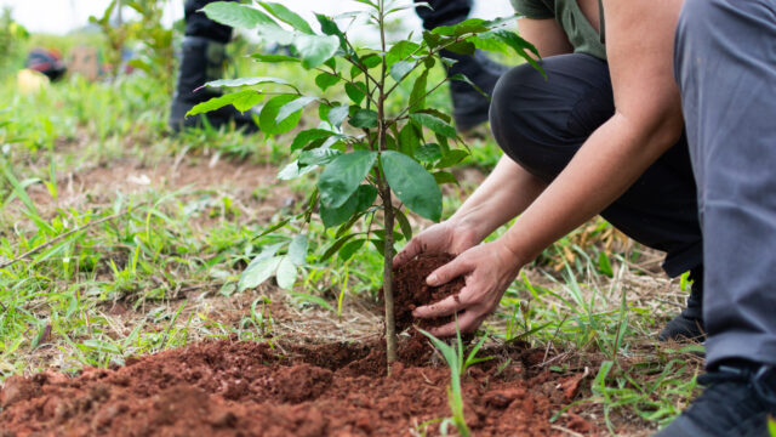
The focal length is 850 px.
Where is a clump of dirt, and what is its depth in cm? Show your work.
Location: (421, 290)
Edge pixels: (399, 330), (441, 254)
Size in the image = sqrt((441 - 399)^2 + (330 - 254)^2) = 87 px
Real size ≈ 10.3 cm
Distance from the camera = focal length * real size / size in the image = 850 * 10.3 / 87 = 100.6 cm
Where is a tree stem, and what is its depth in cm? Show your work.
Location: (389, 276)
Edge pixels: (387, 186), (389, 373)
Size in the image = sqrt((389 - 387)^2 + (373 - 186)^2) = 187 px
Real size ≈ 21.4 cm
Distance from the camera = focal length * real size / size in the image = 850 * 21.4 / 187 = 97.3 cm
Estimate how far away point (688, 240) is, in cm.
105.0
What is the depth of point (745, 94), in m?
0.789
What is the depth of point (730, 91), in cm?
79.3
